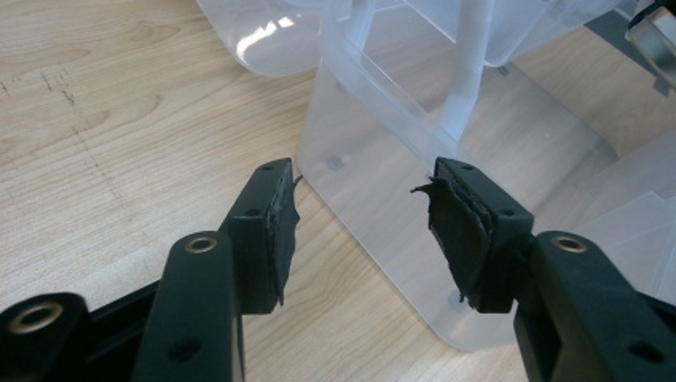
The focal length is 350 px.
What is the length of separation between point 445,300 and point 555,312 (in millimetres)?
159

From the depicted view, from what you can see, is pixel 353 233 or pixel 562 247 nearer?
pixel 562 247

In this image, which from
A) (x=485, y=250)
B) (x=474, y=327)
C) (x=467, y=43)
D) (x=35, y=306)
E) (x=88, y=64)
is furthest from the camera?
(x=88, y=64)

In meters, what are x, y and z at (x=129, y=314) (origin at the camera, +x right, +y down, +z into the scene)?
(-0.040, 0.024, 0.066)

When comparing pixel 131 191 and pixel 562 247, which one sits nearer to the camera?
pixel 562 247

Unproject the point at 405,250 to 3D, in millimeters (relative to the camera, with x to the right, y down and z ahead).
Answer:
(44, 38, 223)

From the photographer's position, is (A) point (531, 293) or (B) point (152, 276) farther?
(B) point (152, 276)

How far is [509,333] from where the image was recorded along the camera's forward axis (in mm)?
212

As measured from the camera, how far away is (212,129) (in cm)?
23.3

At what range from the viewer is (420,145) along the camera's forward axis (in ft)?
0.45

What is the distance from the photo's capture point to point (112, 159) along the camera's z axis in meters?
0.20

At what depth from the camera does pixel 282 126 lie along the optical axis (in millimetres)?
250

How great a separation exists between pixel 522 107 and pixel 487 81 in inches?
1.71

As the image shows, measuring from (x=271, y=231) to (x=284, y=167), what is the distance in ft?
0.09

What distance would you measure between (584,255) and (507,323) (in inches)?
6.75

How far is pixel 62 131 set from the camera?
20.4 cm

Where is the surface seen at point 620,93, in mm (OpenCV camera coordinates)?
(354, -123, 429)

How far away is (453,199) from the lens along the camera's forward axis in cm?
9.7

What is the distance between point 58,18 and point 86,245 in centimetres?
18.3

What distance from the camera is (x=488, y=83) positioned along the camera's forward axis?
355mm

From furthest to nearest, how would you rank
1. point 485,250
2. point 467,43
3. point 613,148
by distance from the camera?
point 613,148 → point 467,43 → point 485,250

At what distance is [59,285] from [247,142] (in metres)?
0.13

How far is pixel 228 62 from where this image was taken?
10.60 inches
